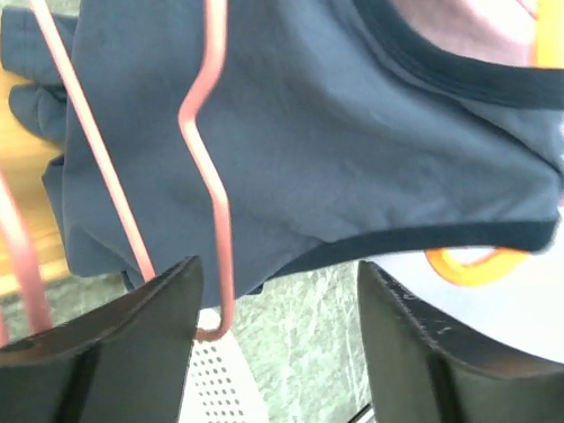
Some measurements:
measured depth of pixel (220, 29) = 261 millimeters
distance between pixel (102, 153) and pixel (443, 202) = 256 millimeters
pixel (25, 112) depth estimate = 411 millimeters
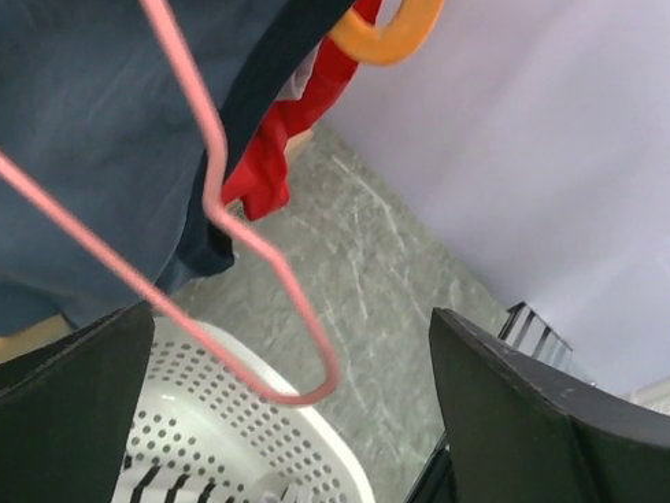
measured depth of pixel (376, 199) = 697 millimeters
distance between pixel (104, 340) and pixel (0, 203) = 229 millimeters
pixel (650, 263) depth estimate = 626 millimeters
